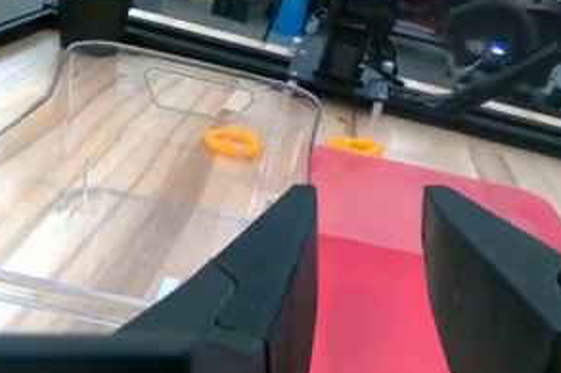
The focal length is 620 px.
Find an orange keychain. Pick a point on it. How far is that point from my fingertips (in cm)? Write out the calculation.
Where the fingertips would meet: at (375, 217), depth ≈ 11.0 cm
Orange keychain: at (232, 142), depth ≈ 57.4 cm
Forward = object depth − fingertip depth = 57.4 − 11.0 = 46.4 cm
Right of the fingertips ≈ -8.8 cm
Down from the fingertips ≈ 1.2 cm
Straight-line distance = √(forward² + right² + down²) = √(46.4² + (-8.8)² + 1.2²) = 47.2 cm
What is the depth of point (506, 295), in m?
0.07
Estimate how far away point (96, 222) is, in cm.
41.2
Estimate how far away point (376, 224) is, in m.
0.48
